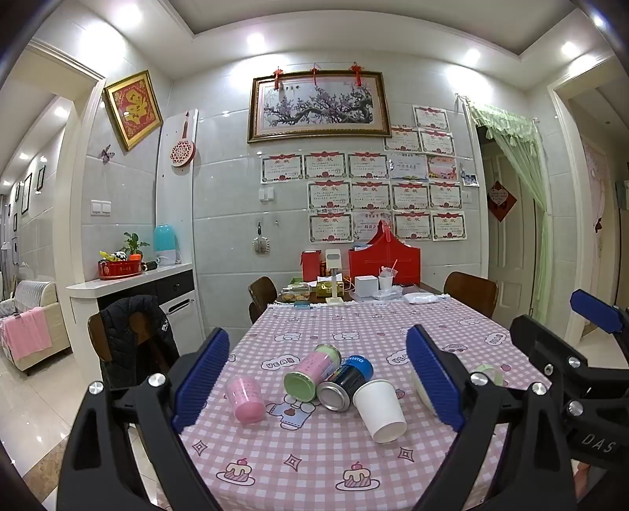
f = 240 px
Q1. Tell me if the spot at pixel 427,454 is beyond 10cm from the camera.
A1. Yes.

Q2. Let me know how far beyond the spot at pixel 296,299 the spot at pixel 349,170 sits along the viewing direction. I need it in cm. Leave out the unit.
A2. 36.1

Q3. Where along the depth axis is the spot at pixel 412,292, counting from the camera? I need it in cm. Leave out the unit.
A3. 112.7

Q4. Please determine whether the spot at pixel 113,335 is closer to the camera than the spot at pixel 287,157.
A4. Yes.

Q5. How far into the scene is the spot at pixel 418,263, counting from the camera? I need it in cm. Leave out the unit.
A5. 133.5

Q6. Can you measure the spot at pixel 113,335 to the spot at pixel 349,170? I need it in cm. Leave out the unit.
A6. 157.5

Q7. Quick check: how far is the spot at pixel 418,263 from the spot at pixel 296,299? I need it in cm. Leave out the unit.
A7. 73.8

